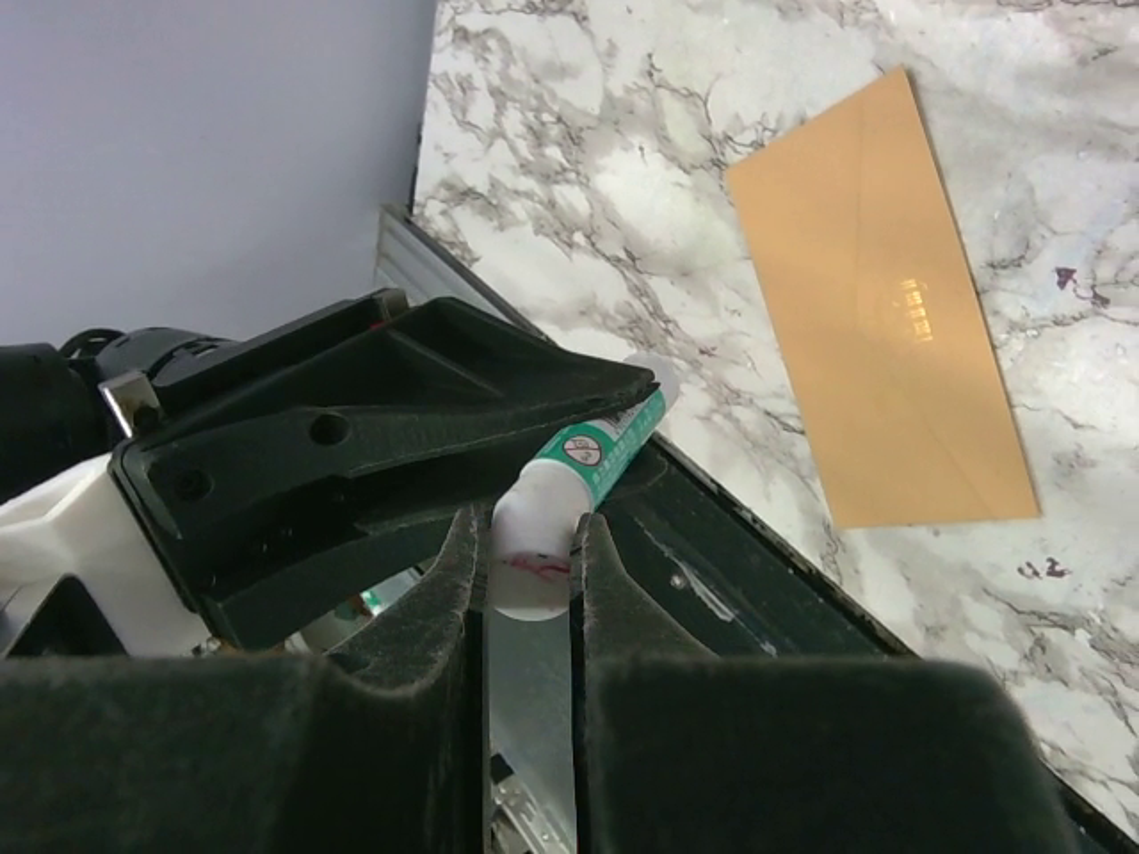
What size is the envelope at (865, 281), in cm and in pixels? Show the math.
Physical size ≈ 21.9 cm
Edges: (815, 119), (940, 522)
Size in the image = sqrt((940 - 815)^2 + (522 - 119)^2) = 422 px
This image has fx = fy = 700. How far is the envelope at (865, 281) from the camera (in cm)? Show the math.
Distance from the camera = focal length * physical size / size in the image = 700 * 21.9 / 422 = 36.3 cm
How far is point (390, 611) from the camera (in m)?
0.09
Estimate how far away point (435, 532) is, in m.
0.19
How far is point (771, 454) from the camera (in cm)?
43.4
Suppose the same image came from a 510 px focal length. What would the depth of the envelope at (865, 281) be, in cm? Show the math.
Distance from the camera = focal length * physical size / size in the image = 510 * 21.9 / 422 = 26.5 cm
